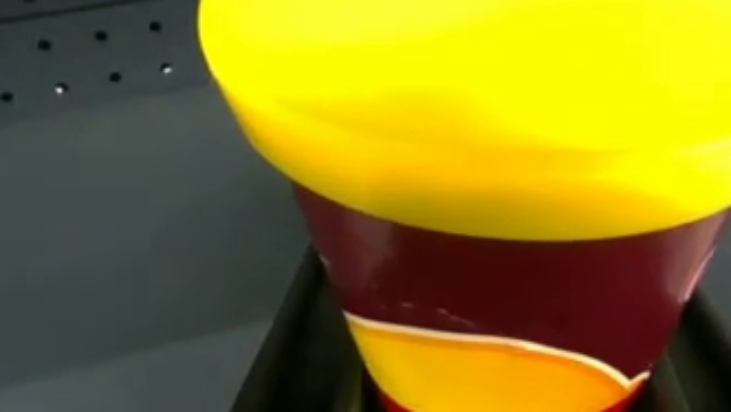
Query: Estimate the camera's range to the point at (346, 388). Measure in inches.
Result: Approx. 3.1 inches.
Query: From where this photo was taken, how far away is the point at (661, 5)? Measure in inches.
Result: Approx. 2.4 inches.
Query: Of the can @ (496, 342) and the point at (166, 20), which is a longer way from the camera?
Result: The point at (166, 20).
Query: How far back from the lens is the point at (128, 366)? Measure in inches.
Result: Approx. 10.3 inches.
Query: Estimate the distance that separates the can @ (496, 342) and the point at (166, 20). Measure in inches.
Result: Approx. 12.9 inches.
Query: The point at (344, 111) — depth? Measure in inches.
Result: Approx. 2.2 inches.
